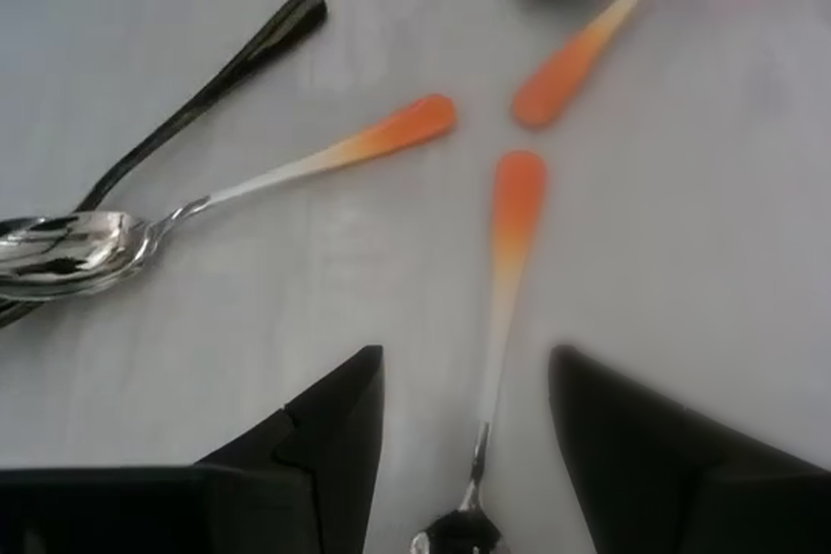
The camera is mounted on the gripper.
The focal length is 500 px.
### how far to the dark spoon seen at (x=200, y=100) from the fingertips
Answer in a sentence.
It's 15.7cm.

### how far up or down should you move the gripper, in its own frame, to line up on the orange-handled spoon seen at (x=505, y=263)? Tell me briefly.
0.5cm up relative to the gripper axis.

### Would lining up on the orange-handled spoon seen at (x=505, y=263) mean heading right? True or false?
True.

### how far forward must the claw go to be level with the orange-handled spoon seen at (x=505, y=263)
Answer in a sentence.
It's 5.8cm.

